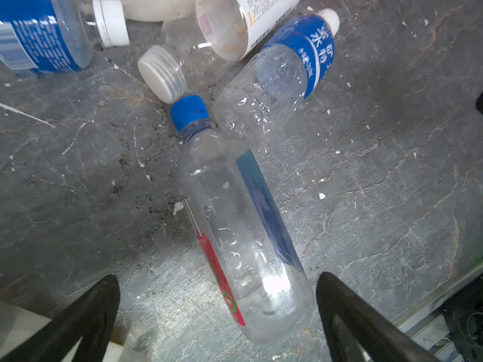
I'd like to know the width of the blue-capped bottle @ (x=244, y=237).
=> ~6.2 centimetres
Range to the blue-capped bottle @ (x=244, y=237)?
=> ~14.0 centimetres
